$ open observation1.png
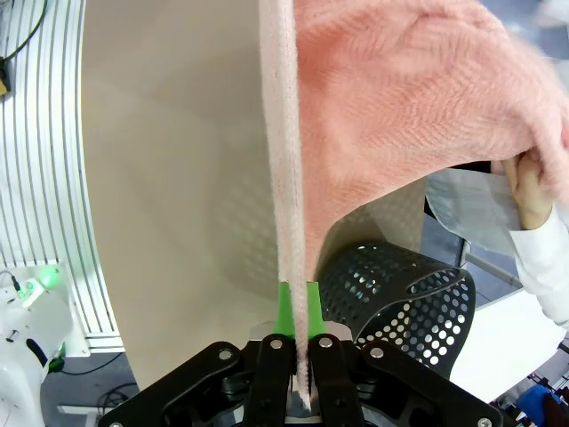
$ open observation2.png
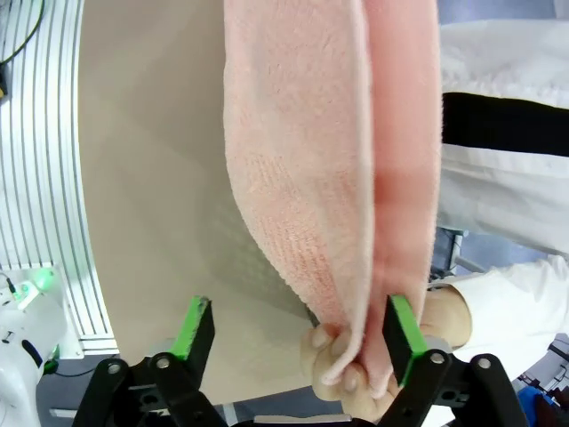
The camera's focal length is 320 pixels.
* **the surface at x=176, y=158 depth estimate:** 0.46m.
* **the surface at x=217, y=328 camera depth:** 0.55m.
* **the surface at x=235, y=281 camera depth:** 0.54m.
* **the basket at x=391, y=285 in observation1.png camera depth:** 0.39m.
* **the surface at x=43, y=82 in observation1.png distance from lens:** 0.45m.
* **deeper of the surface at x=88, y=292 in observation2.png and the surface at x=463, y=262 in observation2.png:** The surface at x=463, y=262 in observation2.png.
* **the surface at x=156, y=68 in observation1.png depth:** 0.41m.
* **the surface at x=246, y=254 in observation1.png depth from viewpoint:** 0.52m.
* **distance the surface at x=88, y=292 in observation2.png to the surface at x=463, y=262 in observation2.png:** 2.05m.
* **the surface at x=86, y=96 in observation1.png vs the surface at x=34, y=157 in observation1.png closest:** The surface at x=86, y=96 in observation1.png.
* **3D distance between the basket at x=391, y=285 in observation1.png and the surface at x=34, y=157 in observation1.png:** 0.67m.
